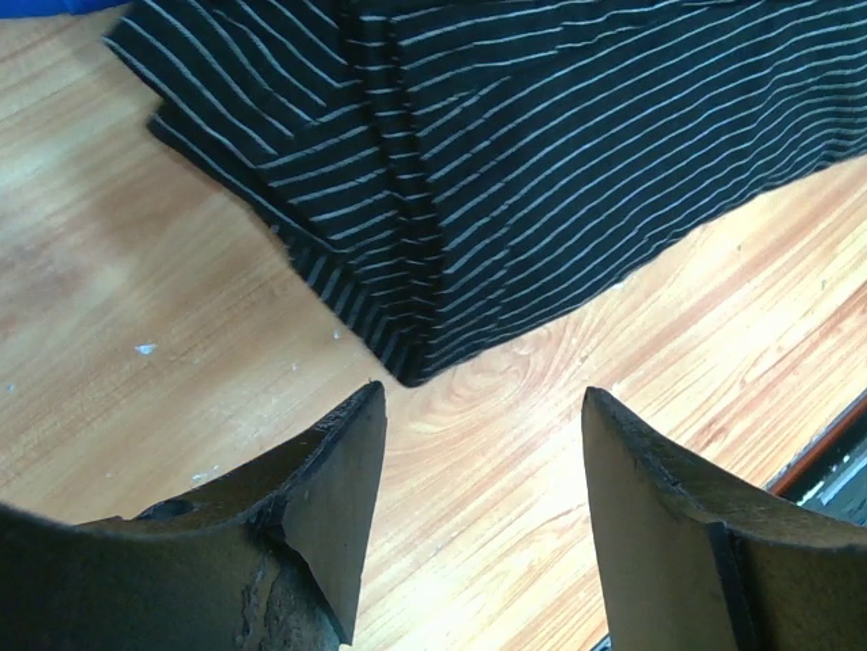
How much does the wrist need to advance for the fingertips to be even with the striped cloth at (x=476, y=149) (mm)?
51
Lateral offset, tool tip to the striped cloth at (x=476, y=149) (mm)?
left 2
